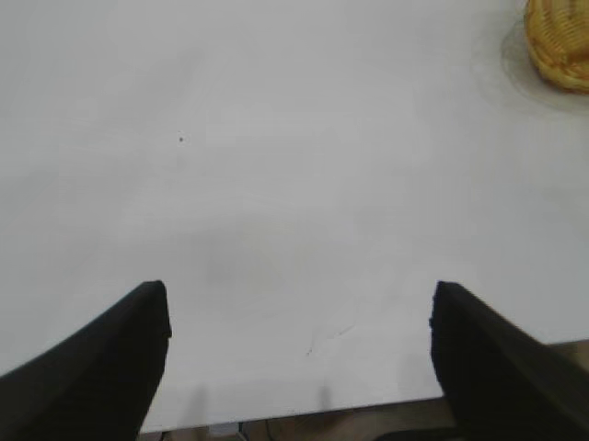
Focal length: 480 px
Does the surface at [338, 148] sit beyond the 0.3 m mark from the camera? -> Yes
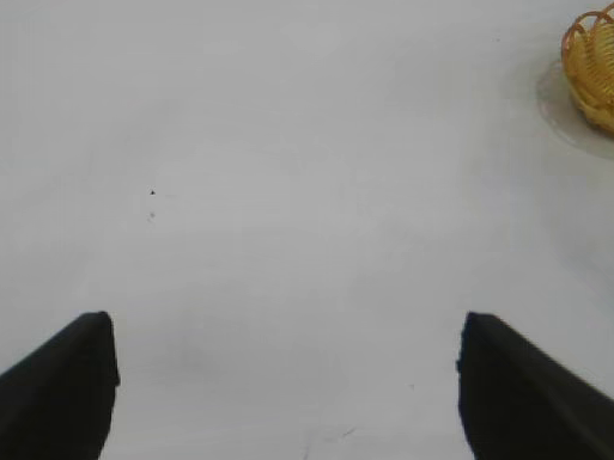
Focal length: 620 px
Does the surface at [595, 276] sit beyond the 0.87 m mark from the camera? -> No
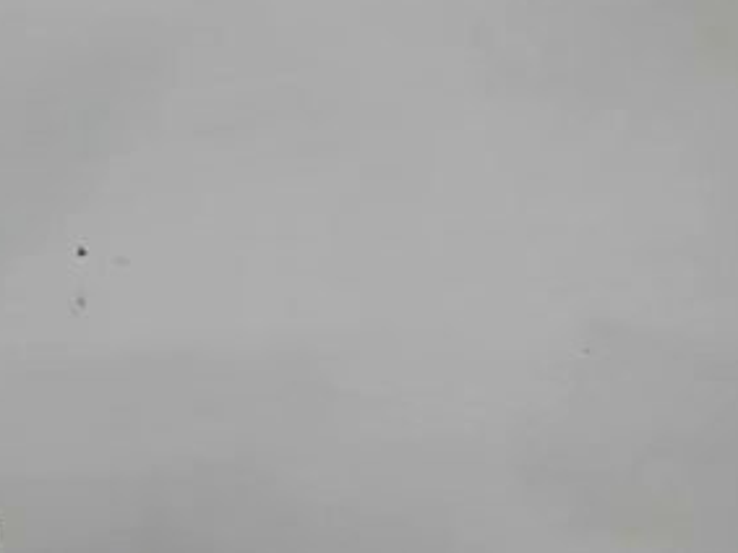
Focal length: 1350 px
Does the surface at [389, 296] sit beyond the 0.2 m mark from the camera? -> Yes
